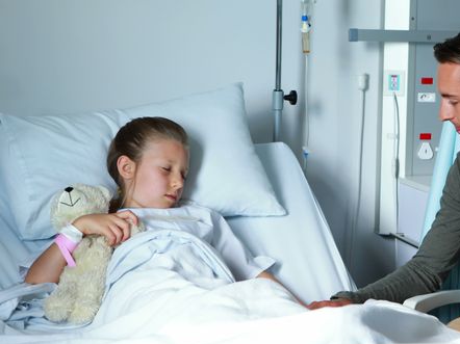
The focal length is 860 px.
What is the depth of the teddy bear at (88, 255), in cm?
204.7
